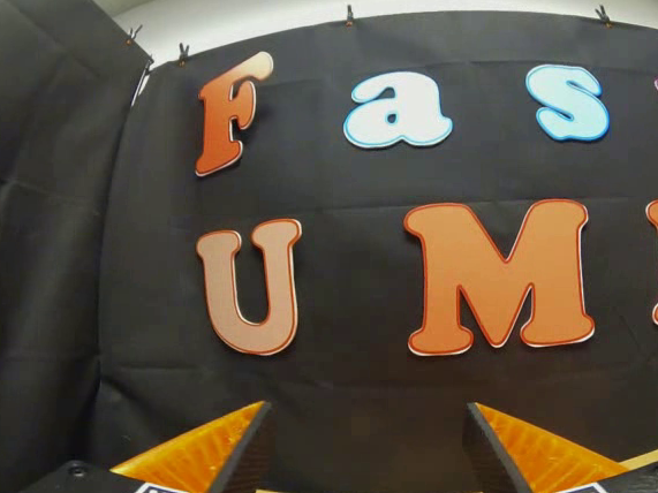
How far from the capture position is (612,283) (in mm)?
520

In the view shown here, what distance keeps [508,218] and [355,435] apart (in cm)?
57.9

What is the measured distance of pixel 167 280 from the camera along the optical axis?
0.77 metres

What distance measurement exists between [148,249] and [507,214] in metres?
0.78

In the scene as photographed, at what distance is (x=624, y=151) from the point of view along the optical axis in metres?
0.52

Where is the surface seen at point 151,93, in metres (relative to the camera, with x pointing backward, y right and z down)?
(-0.904, -0.530, -0.502)

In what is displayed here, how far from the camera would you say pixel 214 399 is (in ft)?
2.32

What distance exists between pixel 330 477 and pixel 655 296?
0.78 meters

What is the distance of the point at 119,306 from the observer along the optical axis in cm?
77.4

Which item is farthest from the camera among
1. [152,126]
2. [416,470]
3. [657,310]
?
[152,126]

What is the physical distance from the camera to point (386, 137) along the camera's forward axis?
69.0 centimetres

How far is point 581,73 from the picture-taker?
579mm

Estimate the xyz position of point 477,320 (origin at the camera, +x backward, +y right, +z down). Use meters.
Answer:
(-0.633, 0.275, 0.158)

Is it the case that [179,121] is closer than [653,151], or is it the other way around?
[653,151]

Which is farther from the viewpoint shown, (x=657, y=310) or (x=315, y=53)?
(x=315, y=53)

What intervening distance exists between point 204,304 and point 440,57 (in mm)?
802

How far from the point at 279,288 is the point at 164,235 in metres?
0.33

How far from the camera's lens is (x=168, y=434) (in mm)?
713

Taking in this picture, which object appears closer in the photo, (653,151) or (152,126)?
(653,151)

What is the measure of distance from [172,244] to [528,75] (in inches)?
35.44

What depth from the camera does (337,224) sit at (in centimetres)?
68.7

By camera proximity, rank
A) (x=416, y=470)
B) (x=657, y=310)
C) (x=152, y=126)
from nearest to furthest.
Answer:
(x=657, y=310) → (x=416, y=470) → (x=152, y=126)

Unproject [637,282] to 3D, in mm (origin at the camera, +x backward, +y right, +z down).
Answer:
(-488, 552, 74)
